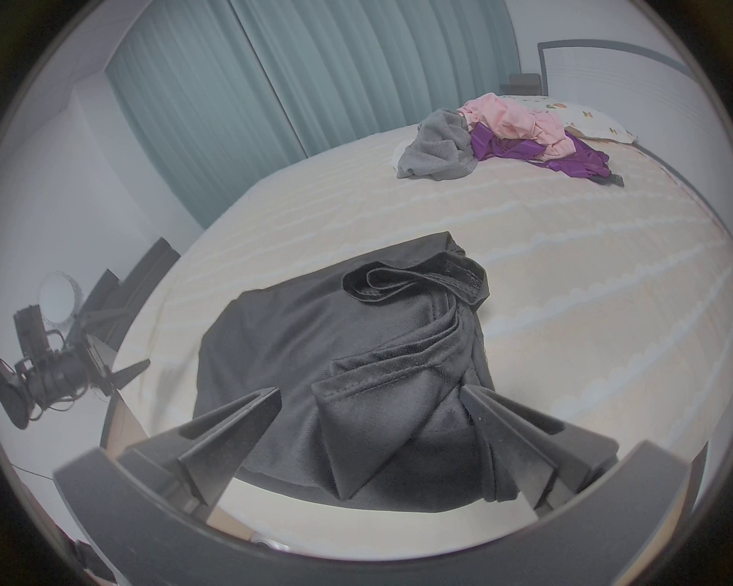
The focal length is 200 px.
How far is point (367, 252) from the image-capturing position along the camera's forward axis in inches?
9.63

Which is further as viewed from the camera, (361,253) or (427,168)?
(427,168)

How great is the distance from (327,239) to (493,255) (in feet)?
0.748

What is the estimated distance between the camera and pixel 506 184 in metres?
0.253

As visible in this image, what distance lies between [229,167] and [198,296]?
1.728 m

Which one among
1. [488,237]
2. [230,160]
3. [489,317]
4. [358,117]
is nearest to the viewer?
[489,317]

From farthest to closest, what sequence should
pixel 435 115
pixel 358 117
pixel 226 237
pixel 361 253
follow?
pixel 358 117
pixel 226 237
pixel 435 115
pixel 361 253

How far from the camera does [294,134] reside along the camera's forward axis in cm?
118.1

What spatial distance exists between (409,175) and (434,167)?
0.223ft

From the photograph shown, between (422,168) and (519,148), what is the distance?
0.227 m

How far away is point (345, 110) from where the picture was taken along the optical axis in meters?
1.057

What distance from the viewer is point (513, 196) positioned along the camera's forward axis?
229 millimetres

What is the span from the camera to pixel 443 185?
301mm

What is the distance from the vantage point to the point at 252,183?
1.480 metres

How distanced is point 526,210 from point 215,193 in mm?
2353

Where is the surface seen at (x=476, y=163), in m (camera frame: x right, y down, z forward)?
(0.225, -0.267, 0.328)

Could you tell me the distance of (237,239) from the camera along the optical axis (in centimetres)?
47.6

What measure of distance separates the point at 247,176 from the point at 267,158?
28.3 centimetres

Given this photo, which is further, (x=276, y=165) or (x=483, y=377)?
(x=276, y=165)

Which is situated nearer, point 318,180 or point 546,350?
point 546,350

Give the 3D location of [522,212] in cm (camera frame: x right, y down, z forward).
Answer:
(20.1, -10.4, 20.3)

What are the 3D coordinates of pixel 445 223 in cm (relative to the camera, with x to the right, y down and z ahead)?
(10.1, -8.9, 23.3)

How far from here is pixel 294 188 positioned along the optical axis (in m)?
0.601
